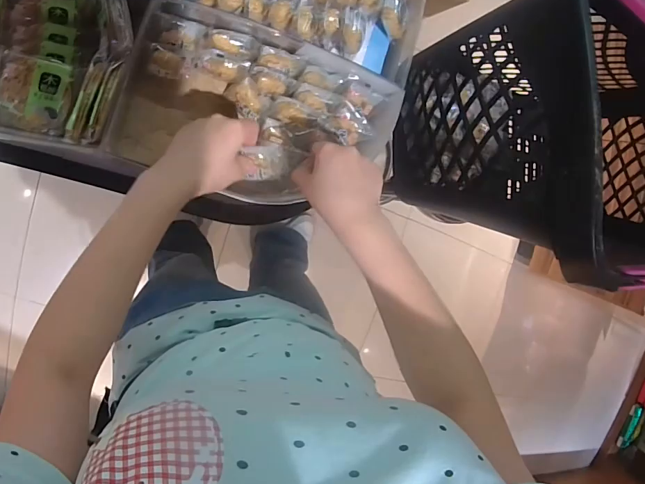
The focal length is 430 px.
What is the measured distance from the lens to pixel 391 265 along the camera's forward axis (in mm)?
379

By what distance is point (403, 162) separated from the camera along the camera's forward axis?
0.734 m

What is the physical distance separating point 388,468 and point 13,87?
0.511 metres

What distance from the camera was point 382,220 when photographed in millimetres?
398

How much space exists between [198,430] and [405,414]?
0.388 ft

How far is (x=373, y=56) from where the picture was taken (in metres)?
0.510

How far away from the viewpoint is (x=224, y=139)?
37.5cm

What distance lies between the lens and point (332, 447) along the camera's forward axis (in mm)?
200

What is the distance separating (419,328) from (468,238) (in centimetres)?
151.3

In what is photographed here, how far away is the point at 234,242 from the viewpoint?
1.343 meters

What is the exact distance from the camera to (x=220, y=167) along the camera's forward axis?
0.380 meters

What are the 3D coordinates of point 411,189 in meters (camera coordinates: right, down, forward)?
(0.151, -0.089, 0.712)

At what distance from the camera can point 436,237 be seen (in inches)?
67.00

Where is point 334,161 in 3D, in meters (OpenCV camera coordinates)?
(0.013, -0.077, 0.411)

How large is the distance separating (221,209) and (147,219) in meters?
0.238

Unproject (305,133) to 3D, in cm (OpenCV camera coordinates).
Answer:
(-1.8, -13.1, 50.9)
